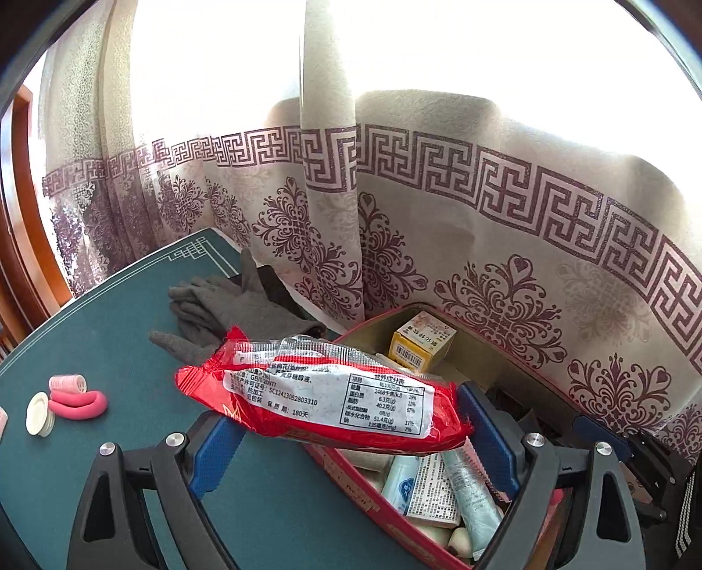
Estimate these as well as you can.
**What's the distance to the red tin at x=377, y=513 from the camera position? Tell me briefly.**
The red tin at x=377, y=513 sits about 5.5 in away.

**What's the distance to the patterned curtain at x=505, y=228 from the camera position? Tell me briefly.**
The patterned curtain at x=505, y=228 sits about 6.4 in away.

**What's the distance to the red snack packet at x=325, y=390 from the camera position? Tell me briefly.**
The red snack packet at x=325, y=390 sits about 3.3 in away.

**What's the distance to the spot at x=416, y=184 from the camera position? Tell me briefly.**
The spot at x=416, y=184 sits about 7.9 in away.

**What's the distance to the spot at x=220, y=393 from the camera position? Tell me briefly.**
The spot at x=220, y=393 sits about 3.3 in away.

**What's the distance to the spot at x=537, y=317 from the camera position? Tell me briefly.**
The spot at x=537, y=317 sits about 7.3 in away.

